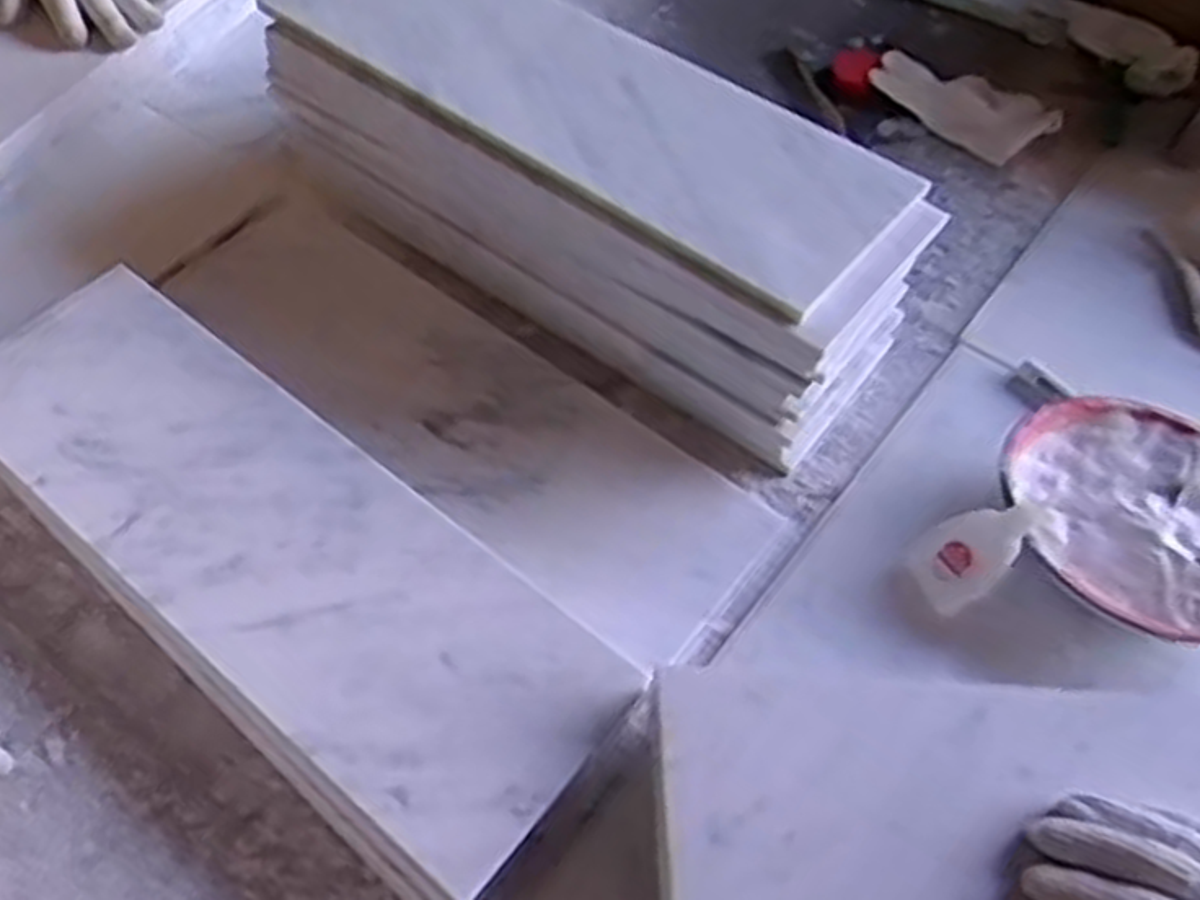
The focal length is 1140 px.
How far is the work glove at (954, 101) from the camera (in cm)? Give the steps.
Edge pixels: (880, 56), (1060, 127)
Physical span ≈ 16.8 cm
Span in pixels = √((1060 - 880)² + (127 - 56)²) = 193 px
Distance = focal length × physical span / span in pixels = 1140 × 16.8 / 193 = 99.2 cm
